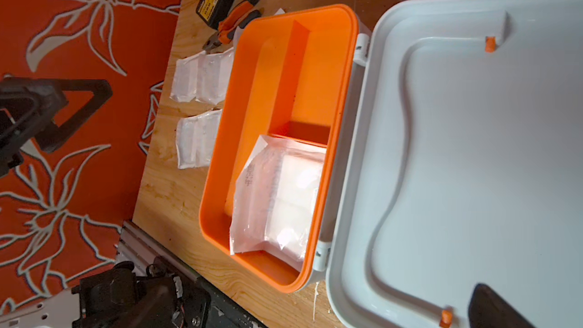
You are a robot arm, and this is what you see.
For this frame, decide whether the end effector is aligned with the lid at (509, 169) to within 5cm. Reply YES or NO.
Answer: NO
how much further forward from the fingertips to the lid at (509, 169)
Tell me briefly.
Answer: The lid at (509, 169) is 10.1cm ahead.
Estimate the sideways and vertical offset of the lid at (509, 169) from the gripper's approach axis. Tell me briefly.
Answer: It's 11.7cm right and 2.0cm down in the gripper's frame.
